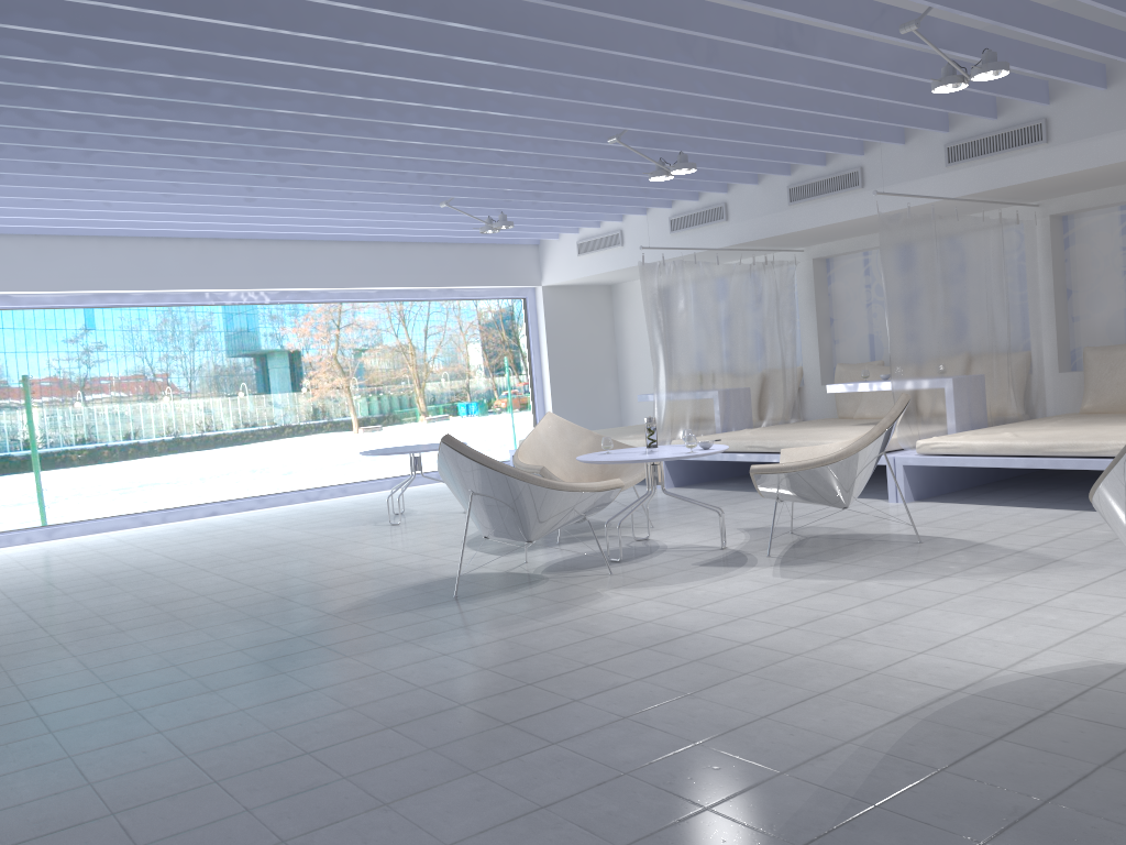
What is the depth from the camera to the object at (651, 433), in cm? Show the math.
Opposite edges: (650, 415), (652, 450)
Physical size across the line of sight ≈ 18.6 cm
Size in pixels = √((652 - 650)² + (450 - 415)²) = 35 px
Focal length ≈ 980 px
Distance = focal length × physical size / size in pixels = 980 × 18.6 / 35 = 520.8 cm
